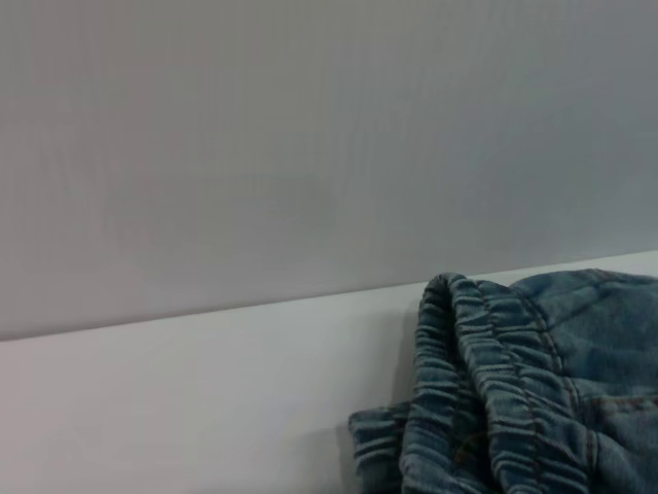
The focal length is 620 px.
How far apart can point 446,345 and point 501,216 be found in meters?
0.105

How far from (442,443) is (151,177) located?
0.155m

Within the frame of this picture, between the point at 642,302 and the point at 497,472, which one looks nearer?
the point at 497,472

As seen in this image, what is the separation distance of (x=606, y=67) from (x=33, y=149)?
245 mm

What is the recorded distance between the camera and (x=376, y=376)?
0.950ft

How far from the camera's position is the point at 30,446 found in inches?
9.75

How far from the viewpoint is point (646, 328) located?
0.260 meters

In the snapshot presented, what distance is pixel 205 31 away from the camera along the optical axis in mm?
226

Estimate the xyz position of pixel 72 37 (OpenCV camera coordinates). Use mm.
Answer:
(-85, -73, 216)

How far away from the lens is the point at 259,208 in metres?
0.287

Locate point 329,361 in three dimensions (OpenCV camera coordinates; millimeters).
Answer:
(3, 52, 293)

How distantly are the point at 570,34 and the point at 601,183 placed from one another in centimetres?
10.0

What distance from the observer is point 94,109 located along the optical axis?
0.235 m

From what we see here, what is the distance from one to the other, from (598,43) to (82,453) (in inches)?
10.78

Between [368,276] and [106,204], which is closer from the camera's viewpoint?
[106,204]

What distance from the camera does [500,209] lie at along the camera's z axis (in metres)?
0.330

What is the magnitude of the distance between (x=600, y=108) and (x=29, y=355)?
0.286 meters

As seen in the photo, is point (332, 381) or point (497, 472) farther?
point (332, 381)

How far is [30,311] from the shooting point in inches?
11.49

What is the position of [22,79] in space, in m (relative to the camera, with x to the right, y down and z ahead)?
(-0.105, -0.059, 0.221)

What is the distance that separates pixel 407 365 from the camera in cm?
29.6
